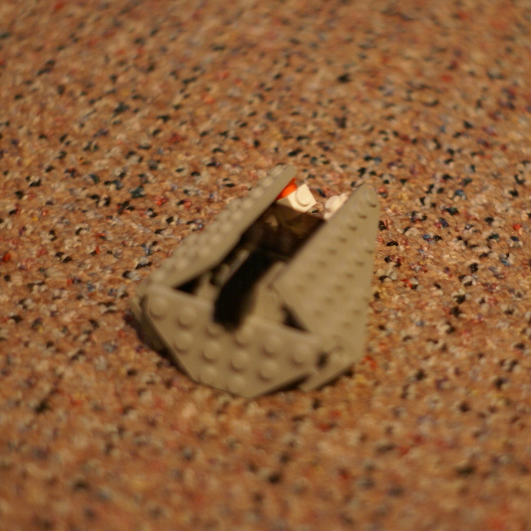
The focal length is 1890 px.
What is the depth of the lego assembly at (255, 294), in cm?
52.4
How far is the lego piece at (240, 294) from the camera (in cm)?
52.4
